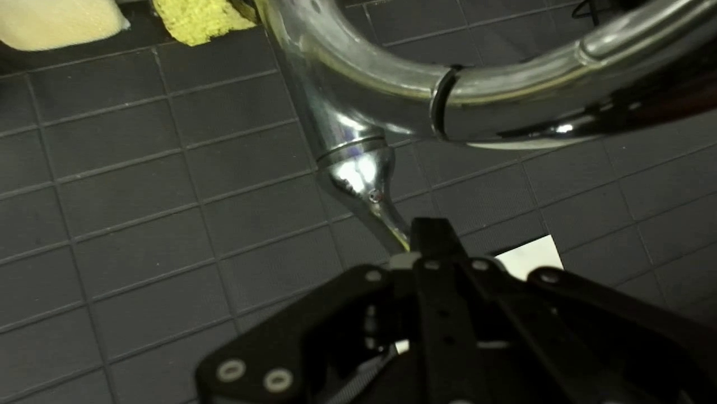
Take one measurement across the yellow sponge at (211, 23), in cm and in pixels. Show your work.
True span ≈ 6.4 cm
Endpoints: (163, 23), (254, 23)
Span in pixels = 254 - 163 = 91 px
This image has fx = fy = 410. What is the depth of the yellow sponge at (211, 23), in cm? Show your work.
Depth = focal length * true span / span in pixels = 410 * 6.4 / 91 = 28.8 cm
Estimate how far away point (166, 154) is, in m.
0.338
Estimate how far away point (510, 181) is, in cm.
39.9
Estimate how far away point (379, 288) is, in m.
0.113
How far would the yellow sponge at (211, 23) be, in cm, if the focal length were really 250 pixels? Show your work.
Depth = focal length * true span / span in pixels = 250 * 6.4 / 91 = 17.6 cm
